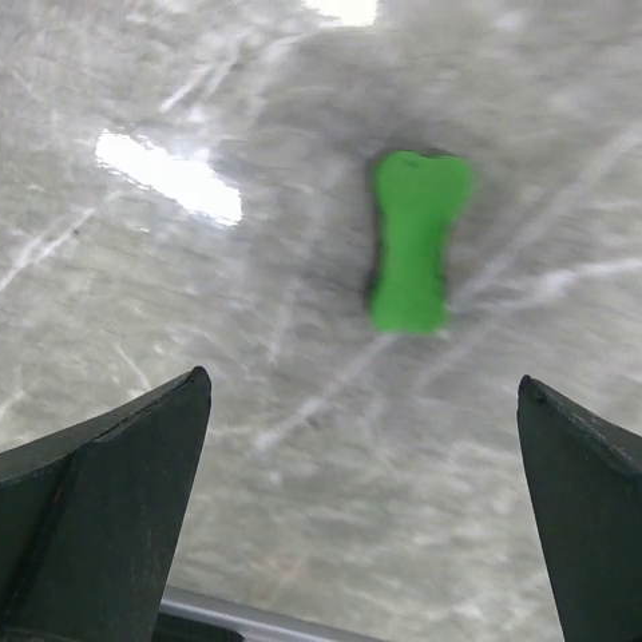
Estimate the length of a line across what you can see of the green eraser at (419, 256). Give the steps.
Physical span ≈ 7.1 cm
Endpoints: (417, 331), (423, 155)
Span in the image = √((423 − 417)² + (331 − 155)²) = 176 px
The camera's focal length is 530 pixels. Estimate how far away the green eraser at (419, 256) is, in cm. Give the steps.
Depth = focal length × physical span / span in the image = 530 × 7.1 / 176 = 21.4 cm
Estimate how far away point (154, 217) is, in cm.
21.1
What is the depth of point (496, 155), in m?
0.213
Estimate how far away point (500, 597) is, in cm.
34.0
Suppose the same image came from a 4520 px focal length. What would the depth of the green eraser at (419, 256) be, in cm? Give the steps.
Depth = focal length × physical span / span in the image = 4520 × 7.1 / 176 = 182.3 cm
